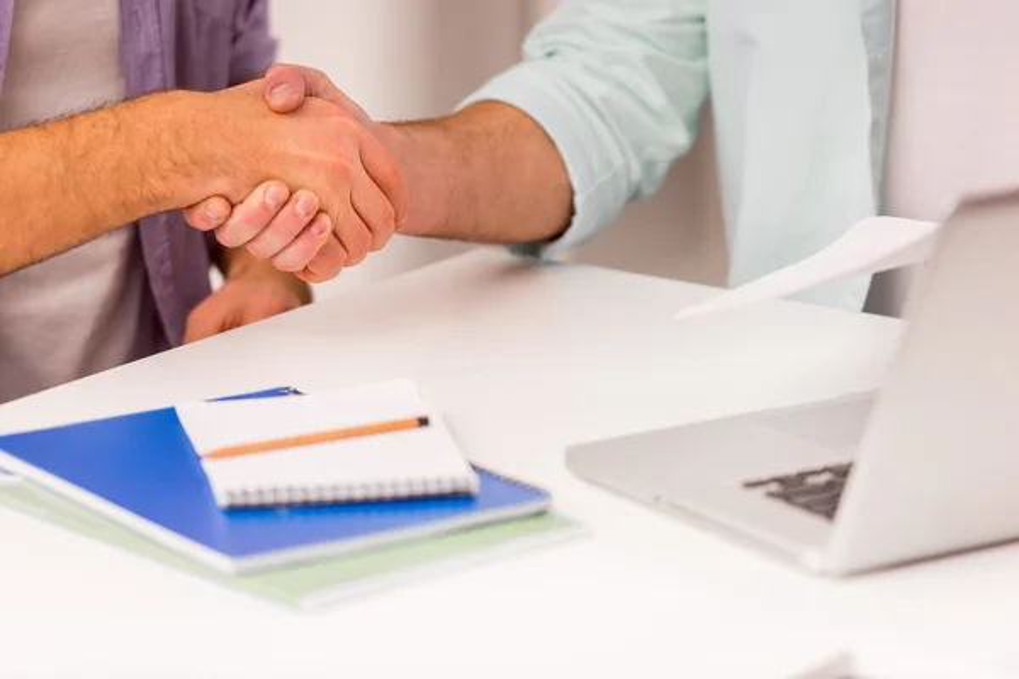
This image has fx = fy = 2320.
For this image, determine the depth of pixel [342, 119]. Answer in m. 1.708 m or so.
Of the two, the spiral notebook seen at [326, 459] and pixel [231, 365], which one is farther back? That's pixel [231, 365].
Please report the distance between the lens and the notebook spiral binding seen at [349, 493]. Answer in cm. That's 123.1 cm.
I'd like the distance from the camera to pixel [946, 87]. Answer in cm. That's 185.0 cm.
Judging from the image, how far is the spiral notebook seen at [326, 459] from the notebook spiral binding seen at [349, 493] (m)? Roughly 0.042 m.
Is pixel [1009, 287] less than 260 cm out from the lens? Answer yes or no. yes
